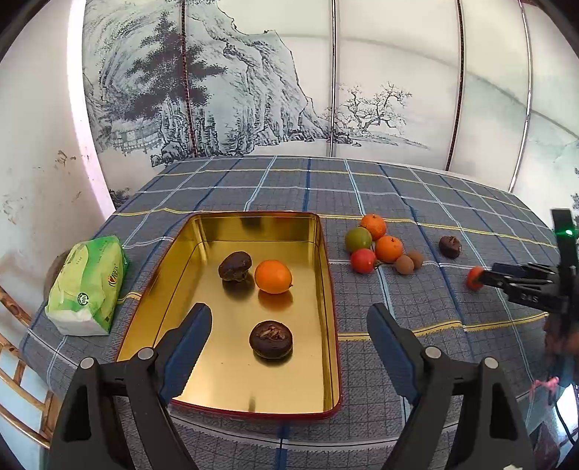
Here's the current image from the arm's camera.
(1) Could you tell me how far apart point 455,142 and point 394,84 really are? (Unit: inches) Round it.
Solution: They're about 13 in apart.
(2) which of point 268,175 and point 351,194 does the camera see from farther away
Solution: My answer is point 268,175.
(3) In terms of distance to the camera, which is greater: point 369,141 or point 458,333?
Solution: It would be point 369,141.
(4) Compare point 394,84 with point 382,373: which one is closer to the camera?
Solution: That would be point 382,373.
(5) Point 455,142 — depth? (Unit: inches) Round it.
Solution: About 27 in from the camera.
